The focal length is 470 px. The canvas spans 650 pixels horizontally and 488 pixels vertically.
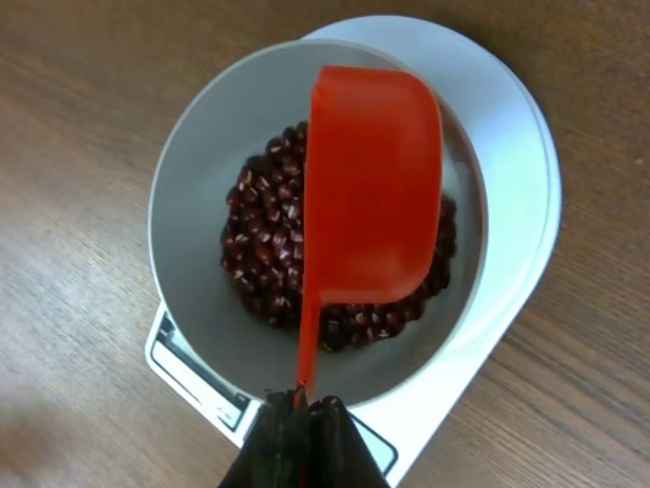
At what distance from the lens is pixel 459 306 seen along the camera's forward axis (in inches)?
5.38

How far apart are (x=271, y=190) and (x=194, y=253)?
0.040 metres

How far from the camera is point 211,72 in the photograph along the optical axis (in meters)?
0.265

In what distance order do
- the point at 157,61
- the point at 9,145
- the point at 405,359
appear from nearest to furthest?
the point at 405,359
the point at 157,61
the point at 9,145

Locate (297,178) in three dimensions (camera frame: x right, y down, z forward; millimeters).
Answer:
(-11, -26, 186)

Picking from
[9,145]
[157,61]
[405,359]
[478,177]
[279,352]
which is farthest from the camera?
[9,145]

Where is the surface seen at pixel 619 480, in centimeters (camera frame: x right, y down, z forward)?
(12.1, 9.7, 19.2)

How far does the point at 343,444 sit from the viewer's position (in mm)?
71

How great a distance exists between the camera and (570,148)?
0.647 feet

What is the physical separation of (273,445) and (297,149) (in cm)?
13.7

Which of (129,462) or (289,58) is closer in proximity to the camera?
(289,58)

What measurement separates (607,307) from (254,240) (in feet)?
0.483

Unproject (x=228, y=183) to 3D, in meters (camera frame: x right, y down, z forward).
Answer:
(-0.040, -0.026, 0.194)

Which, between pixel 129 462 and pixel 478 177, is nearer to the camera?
pixel 478 177

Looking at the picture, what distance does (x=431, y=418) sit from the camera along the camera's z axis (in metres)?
0.199

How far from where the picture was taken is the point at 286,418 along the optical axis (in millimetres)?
80

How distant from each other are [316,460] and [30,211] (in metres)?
0.332

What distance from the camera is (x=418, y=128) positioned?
10.1cm

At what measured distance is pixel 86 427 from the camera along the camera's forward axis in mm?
309

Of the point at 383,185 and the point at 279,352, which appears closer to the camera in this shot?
the point at 383,185

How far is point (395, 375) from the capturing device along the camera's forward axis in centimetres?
14.7

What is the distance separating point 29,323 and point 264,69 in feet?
0.928

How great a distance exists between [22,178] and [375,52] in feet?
0.986
